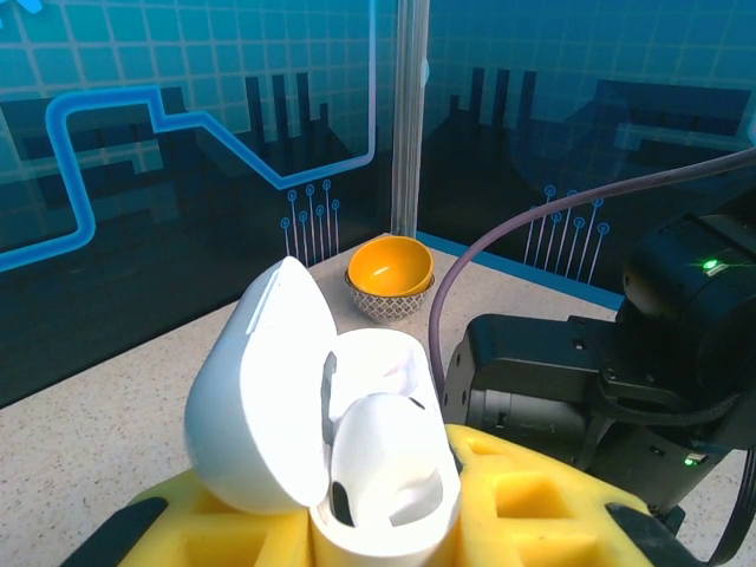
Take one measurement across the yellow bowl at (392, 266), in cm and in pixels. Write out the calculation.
Actual size ~ 11.1 cm
Opposite edges: (349, 266), (432, 266)
Size in pixels = 432 - 349 = 83 px
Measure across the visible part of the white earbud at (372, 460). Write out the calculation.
Actual size ~ 1.4 cm
Opposite edges: (331, 460), (438, 460)
Size in pixels = 438 - 331 = 107 px
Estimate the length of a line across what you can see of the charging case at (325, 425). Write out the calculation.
Actual size ~ 3.9 cm
Opposite edges: (211, 348), (457, 513)
Size in pixels = sqrt((457 - 211)**2 + (513 - 348)**2) = 296 px
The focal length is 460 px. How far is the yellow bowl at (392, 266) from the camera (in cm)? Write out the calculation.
Depth = focal length * actual size / size in pixels = 460 * 11.1 / 83 = 61.5 cm
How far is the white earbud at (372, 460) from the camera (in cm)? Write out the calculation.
Depth = focal length * actual size / size in pixels = 460 * 1.4 / 107 = 6.0 cm
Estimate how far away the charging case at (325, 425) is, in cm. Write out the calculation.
Depth = focal length * actual size / size in pixels = 460 * 3.9 / 296 = 6.1 cm
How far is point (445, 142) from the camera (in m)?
0.815
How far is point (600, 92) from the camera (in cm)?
63.2
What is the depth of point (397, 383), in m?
0.094
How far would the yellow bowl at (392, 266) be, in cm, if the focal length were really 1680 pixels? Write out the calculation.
Depth = focal length * actual size / size in pixels = 1680 * 11.1 / 83 = 224.7 cm
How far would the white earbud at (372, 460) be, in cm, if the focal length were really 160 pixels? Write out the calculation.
Depth = focal length * actual size / size in pixels = 160 * 1.4 / 107 = 2.1 cm
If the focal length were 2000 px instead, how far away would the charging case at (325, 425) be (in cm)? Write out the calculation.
Depth = focal length * actual size / size in pixels = 2000 * 3.9 / 296 = 26.4 cm
